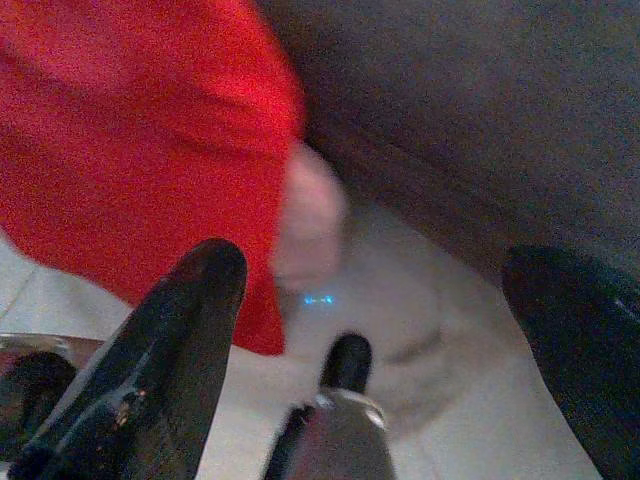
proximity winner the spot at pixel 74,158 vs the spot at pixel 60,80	The spot at pixel 60,80
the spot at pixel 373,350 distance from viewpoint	614mm
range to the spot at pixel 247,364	647mm
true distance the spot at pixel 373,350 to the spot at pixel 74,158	479mm
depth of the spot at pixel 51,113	251mm
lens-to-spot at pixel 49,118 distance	256mm
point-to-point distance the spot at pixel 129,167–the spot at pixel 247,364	463mm
